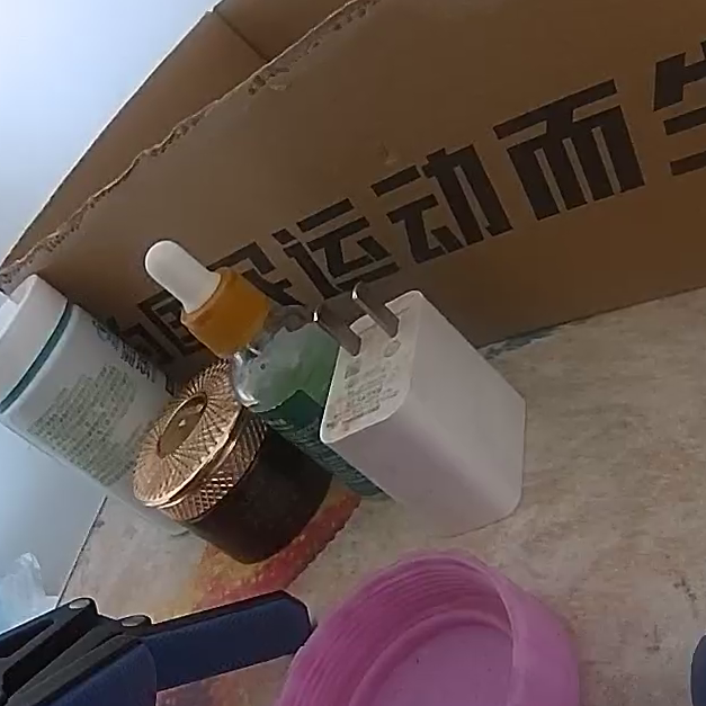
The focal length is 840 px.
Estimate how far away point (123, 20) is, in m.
0.953
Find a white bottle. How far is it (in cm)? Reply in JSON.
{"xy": [48, 369], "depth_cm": 26.0}
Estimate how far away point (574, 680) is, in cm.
16.1
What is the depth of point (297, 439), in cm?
22.4
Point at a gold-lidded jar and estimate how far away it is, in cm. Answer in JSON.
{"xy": [211, 465], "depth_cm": 23.9}
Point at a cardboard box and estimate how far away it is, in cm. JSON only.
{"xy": [580, 64], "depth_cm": 15.6}
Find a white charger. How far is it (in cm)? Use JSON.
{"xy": [418, 414], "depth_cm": 18.4}
